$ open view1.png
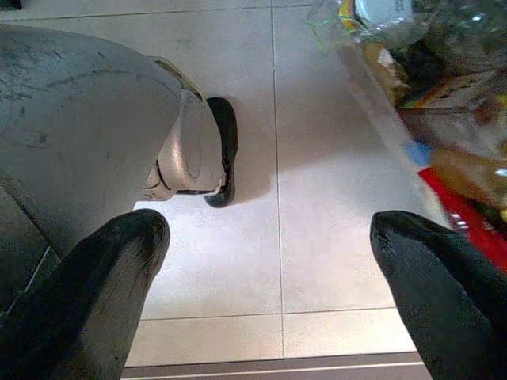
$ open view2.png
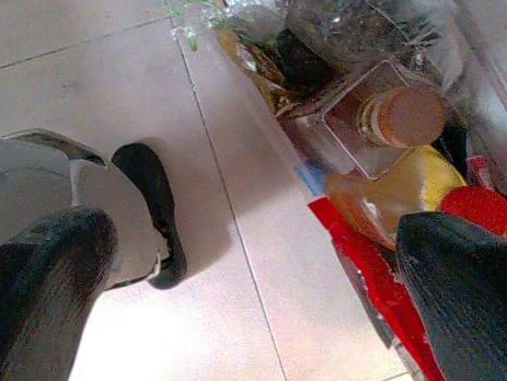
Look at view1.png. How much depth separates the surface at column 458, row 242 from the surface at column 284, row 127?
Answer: 53.5 centimetres
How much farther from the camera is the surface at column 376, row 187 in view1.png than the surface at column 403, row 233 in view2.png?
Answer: 51.4 centimetres
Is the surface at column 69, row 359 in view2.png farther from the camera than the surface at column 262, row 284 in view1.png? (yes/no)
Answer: no
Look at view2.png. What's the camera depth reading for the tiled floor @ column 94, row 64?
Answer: 60.9 centimetres
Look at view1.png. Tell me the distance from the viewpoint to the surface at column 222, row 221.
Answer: 62.6 centimetres
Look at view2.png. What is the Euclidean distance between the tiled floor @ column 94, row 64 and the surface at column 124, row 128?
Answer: 9.8 centimetres
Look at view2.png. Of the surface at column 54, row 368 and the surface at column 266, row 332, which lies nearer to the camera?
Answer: the surface at column 54, row 368
